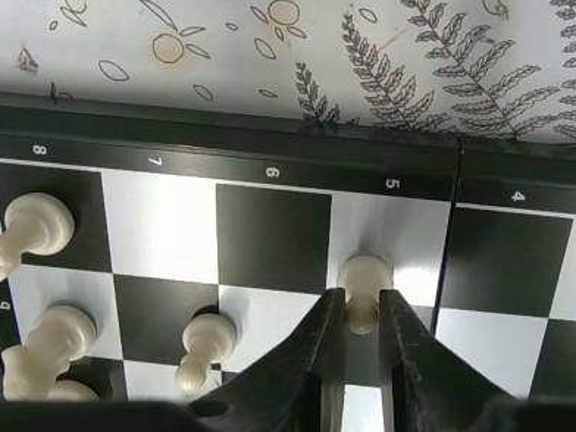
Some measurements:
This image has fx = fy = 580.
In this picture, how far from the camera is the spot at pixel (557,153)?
14.5cm
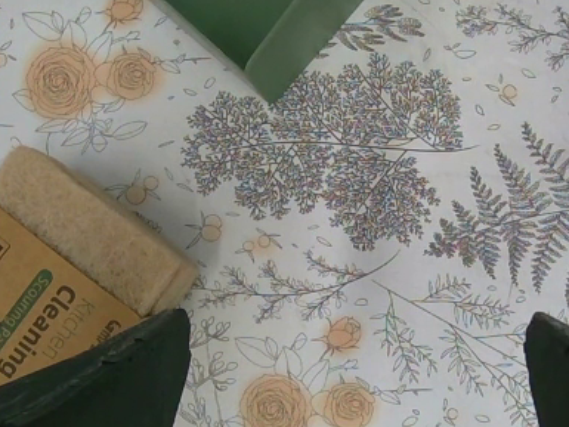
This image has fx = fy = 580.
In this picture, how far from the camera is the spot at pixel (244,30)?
33.2cm
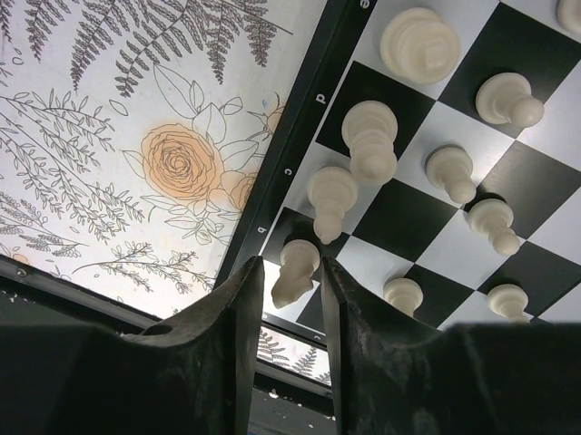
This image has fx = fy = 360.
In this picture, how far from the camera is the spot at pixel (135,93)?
15.3cm
